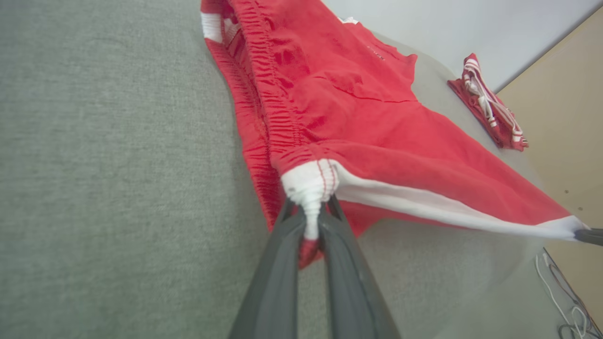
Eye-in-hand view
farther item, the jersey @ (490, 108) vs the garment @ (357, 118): the jersey
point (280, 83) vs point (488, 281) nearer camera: point (280, 83)
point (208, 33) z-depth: 17.8 cm
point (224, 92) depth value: 16.6 cm
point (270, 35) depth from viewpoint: 18.5 cm
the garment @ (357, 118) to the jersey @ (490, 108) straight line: 33.5 cm
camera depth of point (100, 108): 11.9 cm
